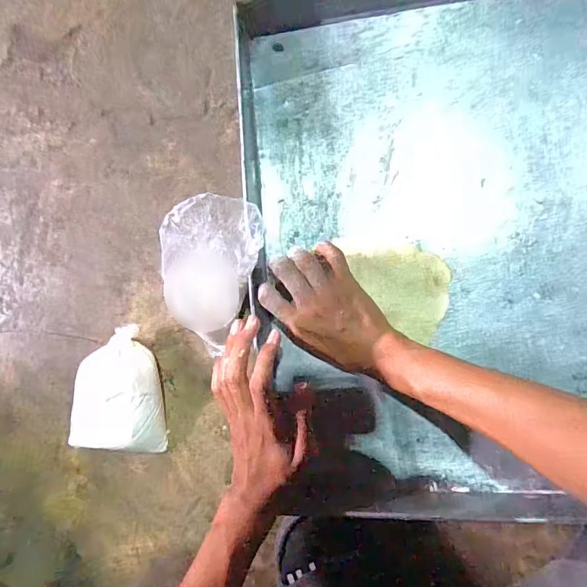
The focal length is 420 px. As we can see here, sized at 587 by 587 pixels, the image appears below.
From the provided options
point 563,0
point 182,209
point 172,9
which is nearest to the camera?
point 182,209

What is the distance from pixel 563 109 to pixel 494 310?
0.674 feet

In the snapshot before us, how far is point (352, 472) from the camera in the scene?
445mm

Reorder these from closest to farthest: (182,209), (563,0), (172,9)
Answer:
1. (182,209)
2. (563,0)
3. (172,9)

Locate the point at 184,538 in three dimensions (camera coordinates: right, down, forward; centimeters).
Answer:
(-12.5, 27.9, 48.5)

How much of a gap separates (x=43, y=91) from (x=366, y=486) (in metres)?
0.566

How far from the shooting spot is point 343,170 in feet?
1.473

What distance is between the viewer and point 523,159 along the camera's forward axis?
1.383 ft

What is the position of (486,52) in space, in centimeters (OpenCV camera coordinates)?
(19.2, -24.0, 42.4)

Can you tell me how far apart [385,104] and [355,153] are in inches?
2.27

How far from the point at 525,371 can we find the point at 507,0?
36.4 cm

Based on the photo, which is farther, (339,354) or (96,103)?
(96,103)

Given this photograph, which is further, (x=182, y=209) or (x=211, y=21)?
(x=211, y=21)

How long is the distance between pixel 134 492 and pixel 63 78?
483 mm

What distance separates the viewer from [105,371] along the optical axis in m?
0.450

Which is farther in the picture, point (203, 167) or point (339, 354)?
point (203, 167)

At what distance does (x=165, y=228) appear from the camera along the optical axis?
0.272 metres

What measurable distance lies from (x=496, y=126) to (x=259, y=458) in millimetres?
393

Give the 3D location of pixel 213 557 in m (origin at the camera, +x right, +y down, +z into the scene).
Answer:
(-0.066, 0.217, 0.350)

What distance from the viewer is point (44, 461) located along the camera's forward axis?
515 mm

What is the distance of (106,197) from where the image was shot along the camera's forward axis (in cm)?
48.7

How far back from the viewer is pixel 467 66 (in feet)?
1.405

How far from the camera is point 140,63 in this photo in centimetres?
47.4
